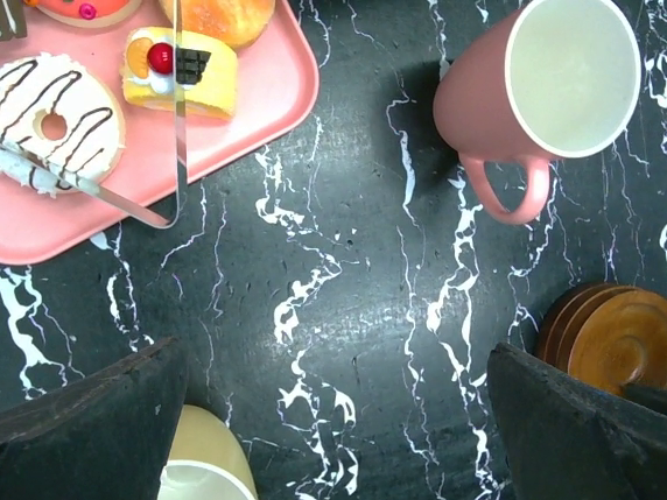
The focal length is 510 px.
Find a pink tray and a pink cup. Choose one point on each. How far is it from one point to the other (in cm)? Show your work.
Pink tray: pixel (16, 226), depth ≈ 27.7 cm
Pink cup: pixel (539, 90), depth ≈ 28.6 cm
Difference in the image plane ≈ 30.4 cm
Depth difference = 28.6 - 27.7 = 0.9 cm
Straight-line distance = √(difference in the image plane² + depth difference²) = √(30.4² + 0.9²) = 30.4 cm
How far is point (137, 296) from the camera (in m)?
0.303
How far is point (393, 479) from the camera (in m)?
0.369
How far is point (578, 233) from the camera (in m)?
0.385
